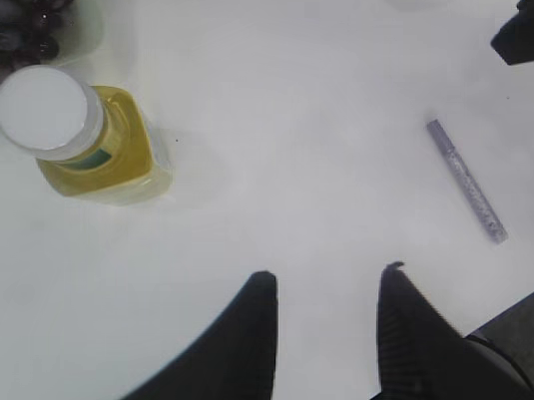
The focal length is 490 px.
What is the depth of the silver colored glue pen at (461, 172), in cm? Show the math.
Physical size ~ 13.1 cm
Edges: (430, 121), (502, 241)
Size in the image = sqrt((502 - 430)**2 + (241 - 121)**2) = 140 px
Depth = focal length * physical size / size in the image = 490 * 13.1 / 140 = 45.9 cm
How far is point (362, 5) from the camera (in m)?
0.464
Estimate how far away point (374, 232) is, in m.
0.445
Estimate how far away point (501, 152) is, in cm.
47.5
